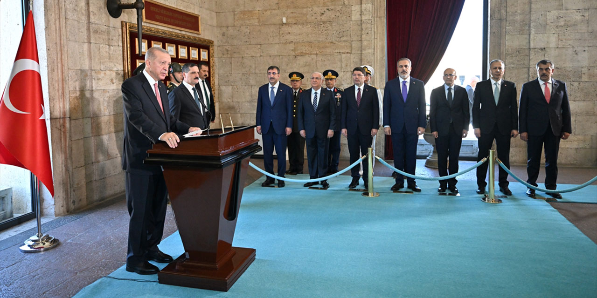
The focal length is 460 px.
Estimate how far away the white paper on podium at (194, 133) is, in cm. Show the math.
Edges: (182, 135), (206, 129)
True span ≈ 16.3 cm
Apparent span = √((206 − 182)² + (135 − 129)²) = 25 px
Distance = focal length × true span / apparent span = 460 × 16.3 / 25 = 299.9 cm
